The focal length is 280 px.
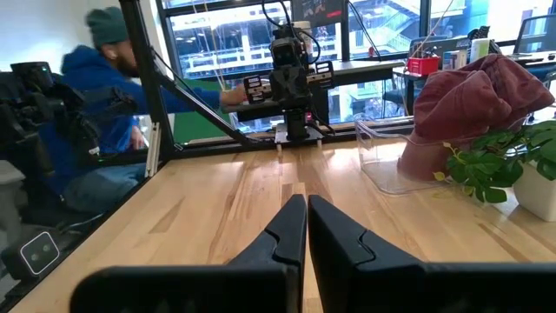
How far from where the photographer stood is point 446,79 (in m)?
0.509

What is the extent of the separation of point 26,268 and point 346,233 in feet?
1.514

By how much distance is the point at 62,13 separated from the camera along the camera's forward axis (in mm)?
2624

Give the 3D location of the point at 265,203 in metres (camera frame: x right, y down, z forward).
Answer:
(-0.032, 0.080, 0.503)

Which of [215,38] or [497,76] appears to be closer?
[497,76]

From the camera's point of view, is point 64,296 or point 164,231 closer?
point 64,296

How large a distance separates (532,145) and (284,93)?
385 mm

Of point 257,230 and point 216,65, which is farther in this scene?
point 216,65

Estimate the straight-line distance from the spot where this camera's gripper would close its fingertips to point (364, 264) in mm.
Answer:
52

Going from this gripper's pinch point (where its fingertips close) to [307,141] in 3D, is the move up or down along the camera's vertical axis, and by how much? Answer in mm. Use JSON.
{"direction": "up", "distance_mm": 62}

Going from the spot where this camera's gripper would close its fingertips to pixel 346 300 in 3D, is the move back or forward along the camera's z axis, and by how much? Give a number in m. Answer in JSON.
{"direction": "back", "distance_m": 0.045}

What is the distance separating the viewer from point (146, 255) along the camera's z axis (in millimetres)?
399

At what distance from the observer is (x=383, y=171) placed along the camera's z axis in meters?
0.561

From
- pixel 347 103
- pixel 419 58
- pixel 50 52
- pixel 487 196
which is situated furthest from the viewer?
pixel 347 103

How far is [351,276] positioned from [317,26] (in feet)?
5.073

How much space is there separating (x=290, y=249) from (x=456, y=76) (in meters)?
0.555

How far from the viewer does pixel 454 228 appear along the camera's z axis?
0.378 m

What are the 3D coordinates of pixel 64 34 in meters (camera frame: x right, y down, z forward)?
(-2.076, -1.172, 2.653)

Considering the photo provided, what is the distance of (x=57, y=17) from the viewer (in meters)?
2.591

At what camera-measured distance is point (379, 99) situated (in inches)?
132.65

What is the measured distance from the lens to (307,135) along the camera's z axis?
2.514 feet

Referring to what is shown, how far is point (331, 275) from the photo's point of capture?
0.243ft

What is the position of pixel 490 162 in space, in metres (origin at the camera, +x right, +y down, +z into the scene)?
(0.283, 0.006, 0.382)

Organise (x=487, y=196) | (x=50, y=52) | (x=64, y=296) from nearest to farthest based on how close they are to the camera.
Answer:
(x=64, y=296) → (x=487, y=196) → (x=50, y=52)

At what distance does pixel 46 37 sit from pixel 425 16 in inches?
158.65

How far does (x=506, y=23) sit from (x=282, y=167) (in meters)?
4.426

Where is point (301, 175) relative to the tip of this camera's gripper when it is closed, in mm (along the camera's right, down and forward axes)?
(27, 18, 485)
